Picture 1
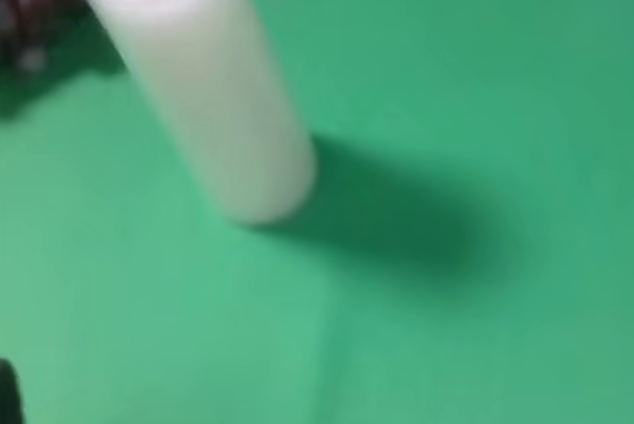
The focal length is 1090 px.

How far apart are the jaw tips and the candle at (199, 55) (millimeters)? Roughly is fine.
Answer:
about 248 mm
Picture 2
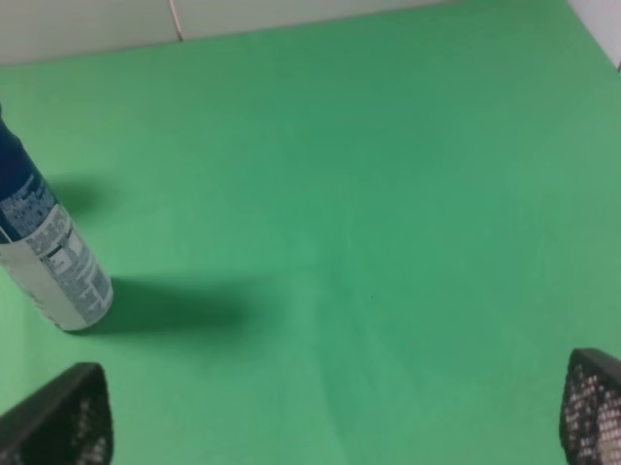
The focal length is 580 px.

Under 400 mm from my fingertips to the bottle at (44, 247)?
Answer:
yes
